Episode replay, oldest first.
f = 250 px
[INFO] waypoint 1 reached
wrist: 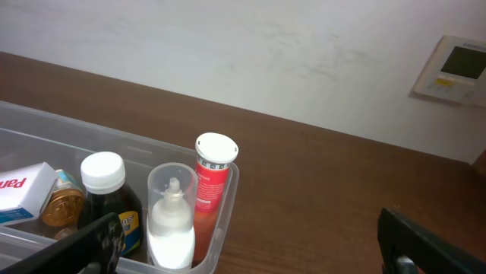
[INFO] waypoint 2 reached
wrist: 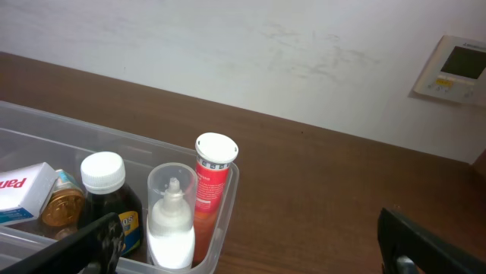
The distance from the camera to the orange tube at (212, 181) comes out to 20 centimetres.
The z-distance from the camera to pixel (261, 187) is 38 centimetres.
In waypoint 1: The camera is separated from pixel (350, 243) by 32 centimetres.
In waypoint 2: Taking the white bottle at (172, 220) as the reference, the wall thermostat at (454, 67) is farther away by 34 centimetres.
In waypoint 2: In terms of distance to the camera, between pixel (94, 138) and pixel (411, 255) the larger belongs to pixel (94, 138).
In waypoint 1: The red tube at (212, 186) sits 20 centimetres from the camera.
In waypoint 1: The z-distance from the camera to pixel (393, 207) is 41 centimetres.
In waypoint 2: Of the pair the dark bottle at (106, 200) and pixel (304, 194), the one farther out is pixel (304, 194).
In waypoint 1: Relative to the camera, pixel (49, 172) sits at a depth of 24 centimetres.
